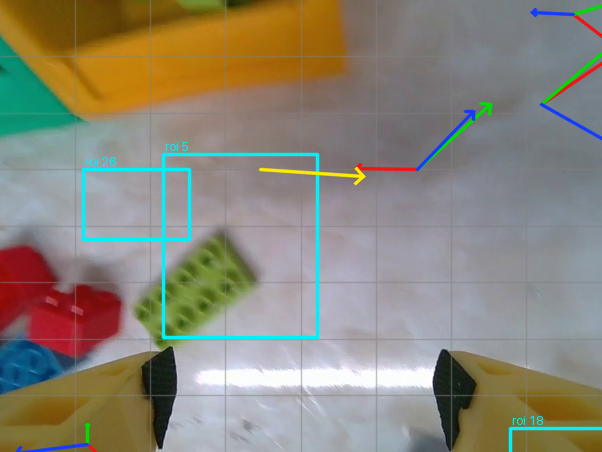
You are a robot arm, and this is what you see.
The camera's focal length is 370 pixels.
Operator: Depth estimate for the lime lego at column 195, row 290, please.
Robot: 182 mm
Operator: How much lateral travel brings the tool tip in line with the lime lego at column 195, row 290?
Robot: left: 52 mm
